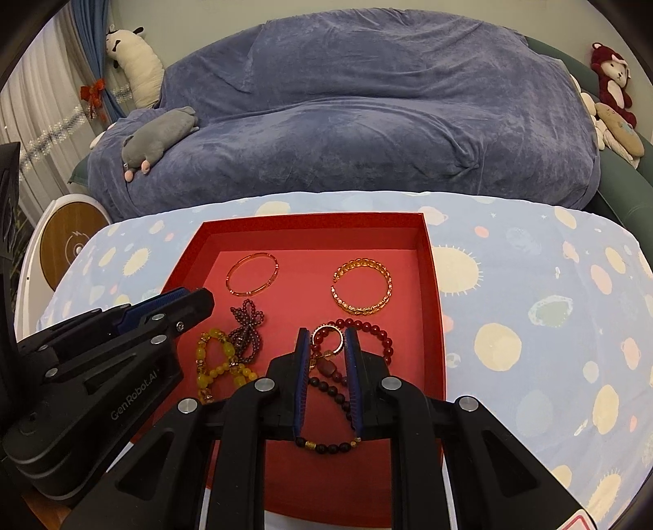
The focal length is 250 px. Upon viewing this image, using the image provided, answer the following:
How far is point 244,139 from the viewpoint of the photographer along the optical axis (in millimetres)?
742

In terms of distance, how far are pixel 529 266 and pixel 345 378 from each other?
233 mm

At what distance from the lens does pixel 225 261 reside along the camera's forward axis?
0.287 m

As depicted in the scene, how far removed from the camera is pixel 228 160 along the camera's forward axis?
2.400 feet

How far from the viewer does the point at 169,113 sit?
865 mm

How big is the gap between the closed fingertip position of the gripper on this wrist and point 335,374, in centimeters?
6.7

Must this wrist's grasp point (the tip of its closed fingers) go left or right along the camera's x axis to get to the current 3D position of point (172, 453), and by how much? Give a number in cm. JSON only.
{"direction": "left", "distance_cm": 4.2}

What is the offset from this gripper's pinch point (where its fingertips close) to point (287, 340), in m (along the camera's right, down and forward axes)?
(-0.037, 0.021, 0.083)

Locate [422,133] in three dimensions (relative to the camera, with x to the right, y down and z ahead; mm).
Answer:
(273, -410, 617)

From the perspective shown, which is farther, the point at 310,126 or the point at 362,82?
the point at 362,82

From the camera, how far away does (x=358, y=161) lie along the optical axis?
68.0cm

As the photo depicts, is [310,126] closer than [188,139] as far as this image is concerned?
Yes

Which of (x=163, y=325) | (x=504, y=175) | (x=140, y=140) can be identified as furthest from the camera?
(x=140, y=140)

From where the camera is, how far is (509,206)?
28.2 cm

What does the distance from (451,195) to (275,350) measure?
298 millimetres

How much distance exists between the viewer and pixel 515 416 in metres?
0.134

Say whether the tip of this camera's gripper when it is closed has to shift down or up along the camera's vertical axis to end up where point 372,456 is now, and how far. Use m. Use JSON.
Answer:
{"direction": "down", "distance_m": 0.090}

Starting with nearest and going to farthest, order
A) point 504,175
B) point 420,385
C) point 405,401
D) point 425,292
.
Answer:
point 405,401, point 420,385, point 425,292, point 504,175

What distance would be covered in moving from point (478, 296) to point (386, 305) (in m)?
0.092

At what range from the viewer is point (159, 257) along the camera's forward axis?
0.326 meters

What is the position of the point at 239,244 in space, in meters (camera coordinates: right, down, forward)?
(-0.105, -0.035, 0.286)

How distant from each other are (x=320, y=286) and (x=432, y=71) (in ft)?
3.492

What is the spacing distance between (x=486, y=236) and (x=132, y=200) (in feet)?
4.044

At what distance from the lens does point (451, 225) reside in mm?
273

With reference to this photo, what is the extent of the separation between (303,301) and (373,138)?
1.973 feet

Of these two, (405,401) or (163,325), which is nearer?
(405,401)

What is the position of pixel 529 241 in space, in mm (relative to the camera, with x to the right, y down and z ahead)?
(249, -40, 237)
